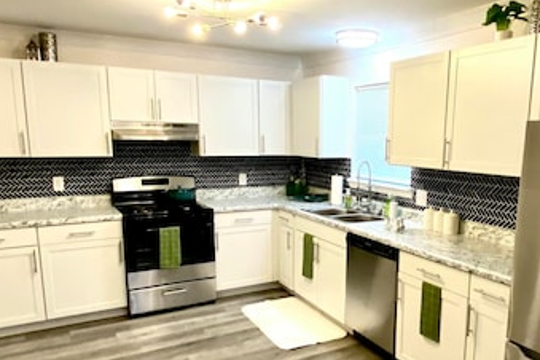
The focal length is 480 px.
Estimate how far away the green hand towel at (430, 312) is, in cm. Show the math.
Edge pixels: (432, 283), (429, 340)
True span ≈ 35.0 cm
Apparent span = √((432 - 429)² + (340 - 283)²) = 57 px
Depth = focal length · true span / apparent span = 480 · 35.0 / 57 = 294.7 cm
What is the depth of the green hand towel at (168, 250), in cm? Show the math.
Edge pixels: (170, 226), (170, 268)
True span ≈ 36.7 cm
Apparent span = 268 - 226 = 42 px
Depth = focal length · true span / apparent span = 480 · 36.7 / 42 = 419.4 cm
